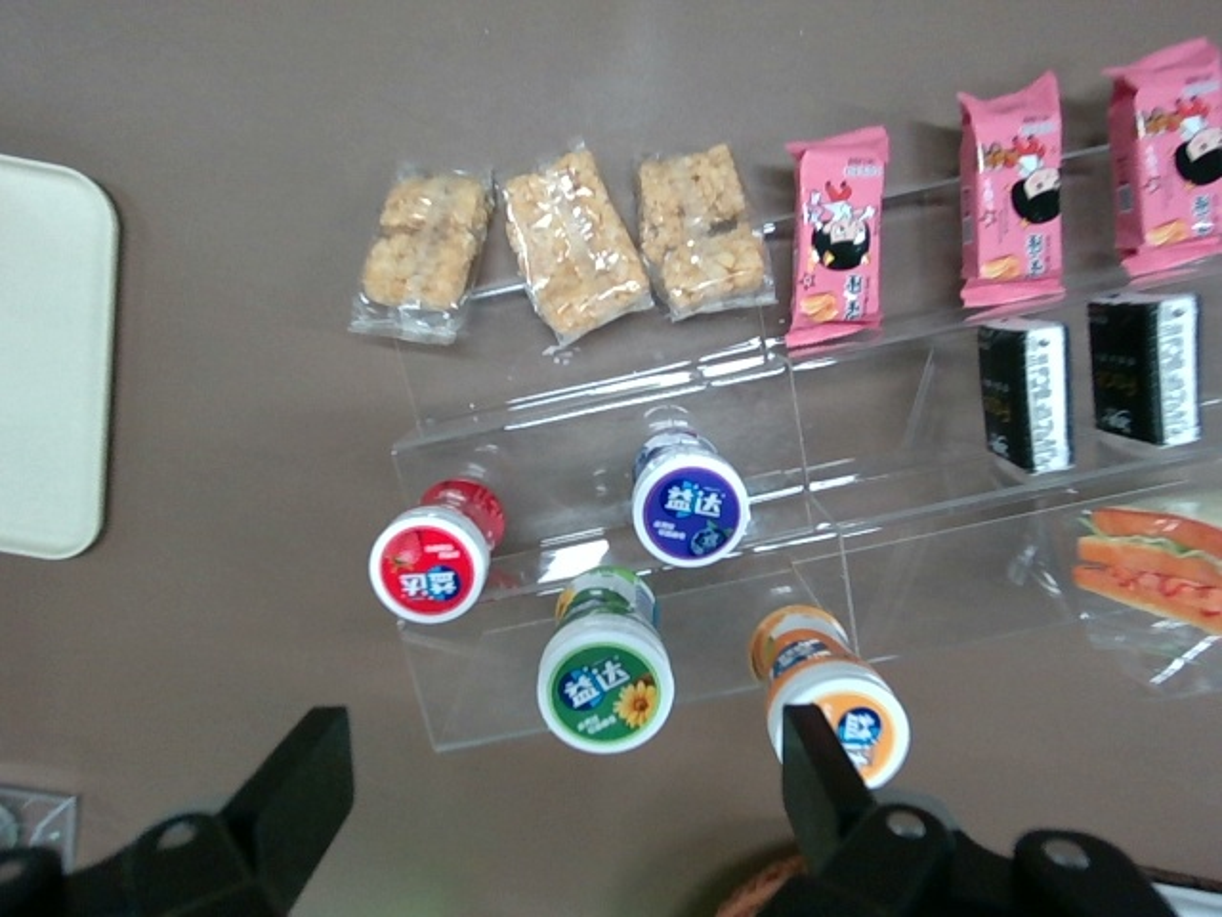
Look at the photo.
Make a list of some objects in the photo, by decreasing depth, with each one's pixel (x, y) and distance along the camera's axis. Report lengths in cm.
1. clear acrylic display stand: [881, 503], 51.6 cm
2. white plastic tray: [58, 230], 48.1 cm
3. packaged sandwich: [581, 268], 45.1 cm
4. packaged sandwich: [419, 272], 44.4 cm
5. packaged sandwich: [703, 253], 44.1 cm
6. pink snack packet: [839, 178], 41.8 cm
7. pink snack packet: [1011, 149], 41.4 cm
8. pink snack packet: [1165, 107], 41.1 cm
9. black box: [1144, 350], 36.4 cm
10. black box: [1024, 363], 36.2 cm
11. clear plastic container: [430, 564], 35.0 cm
12. packaged sandwich: [1161, 556], 33.1 cm
13. clear plastic container: [804, 658], 32.2 cm
14. clear plastic container: [606, 681], 29.6 cm

